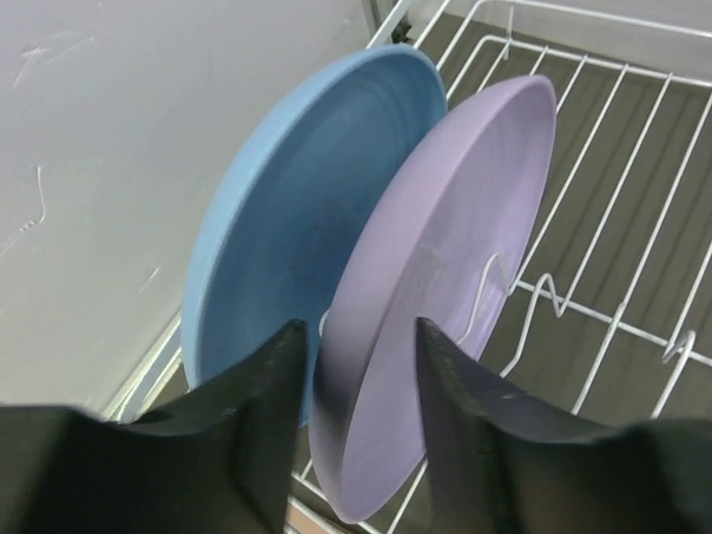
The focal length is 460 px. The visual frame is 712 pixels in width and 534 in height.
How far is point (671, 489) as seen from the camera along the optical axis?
3.0 centimetres

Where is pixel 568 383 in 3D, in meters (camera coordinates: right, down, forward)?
(0.129, 0.071, 0.277)

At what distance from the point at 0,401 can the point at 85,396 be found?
6.7cm

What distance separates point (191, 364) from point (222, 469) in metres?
0.106

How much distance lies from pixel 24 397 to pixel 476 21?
47.9 centimetres

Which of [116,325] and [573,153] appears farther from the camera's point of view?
[116,325]

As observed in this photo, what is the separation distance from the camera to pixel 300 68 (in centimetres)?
41.0

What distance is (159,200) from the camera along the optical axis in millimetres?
355

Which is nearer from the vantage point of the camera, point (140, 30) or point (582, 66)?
point (140, 30)

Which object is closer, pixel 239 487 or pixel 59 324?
pixel 239 487

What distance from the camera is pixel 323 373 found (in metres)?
0.131

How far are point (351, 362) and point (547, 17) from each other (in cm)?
36.4

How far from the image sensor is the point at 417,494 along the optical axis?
27.4 cm

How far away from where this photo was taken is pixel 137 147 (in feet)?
1.048

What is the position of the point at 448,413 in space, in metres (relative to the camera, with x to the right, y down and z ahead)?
(0.017, 0.026, 0.083)

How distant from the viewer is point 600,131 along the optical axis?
33.7cm

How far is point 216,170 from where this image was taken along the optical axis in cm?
38.6

